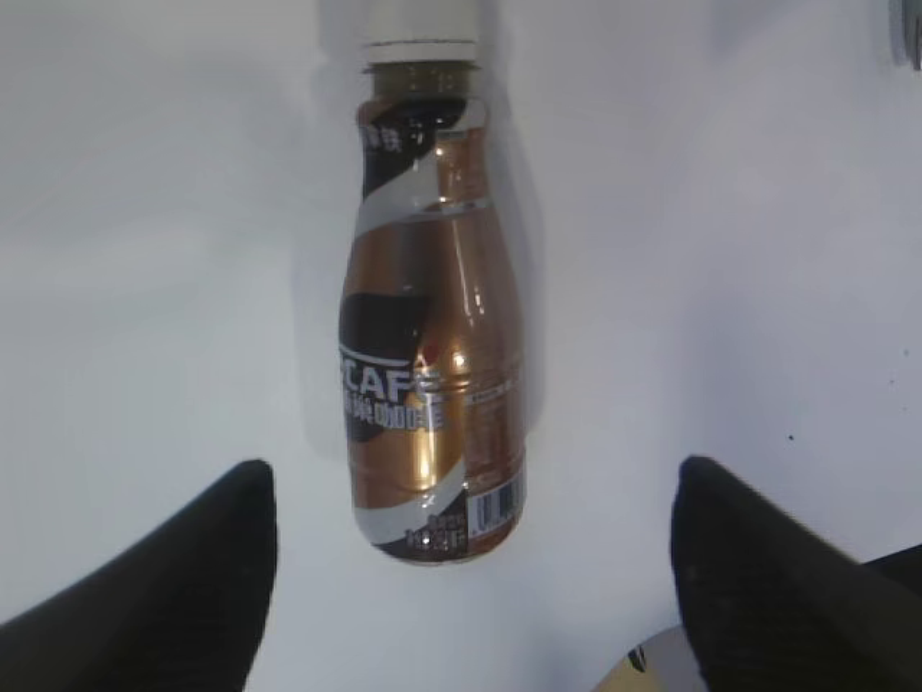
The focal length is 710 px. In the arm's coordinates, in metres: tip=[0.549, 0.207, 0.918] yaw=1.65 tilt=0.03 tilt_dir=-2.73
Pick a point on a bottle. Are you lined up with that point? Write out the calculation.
Bottle: at (430, 316)
Going straight down, the gripper lands at: (475, 340)
Offset right in the picture ~ -0.012 m
Offset up in the picture ~ 0.007 m
Picture right, in the arm's axes = (cos(yaw), sin(yaw)) = (cos(1.65), sin(1.65)) = (-0.079, 0.997)
Picture up, in the arm's axes = (-sin(yaw), cos(yaw)) = (-0.997, -0.079)
Move = offset right * picture right + offset up * picture up = -0.012 * (-0.079, 0.997) + 0.007 * (-0.997, -0.079) = (-0.006, -0.013) m
Target = tip + move = (0.549, 0.207) + (-0.006, -0.013) = (0.543, 0.194) m
Length of the move = sqrt((-0.006)**2 + (-0.013)**2) = 0.014 m
Lined up (within 0.02 m)? 0.014 < 0.02, so yes
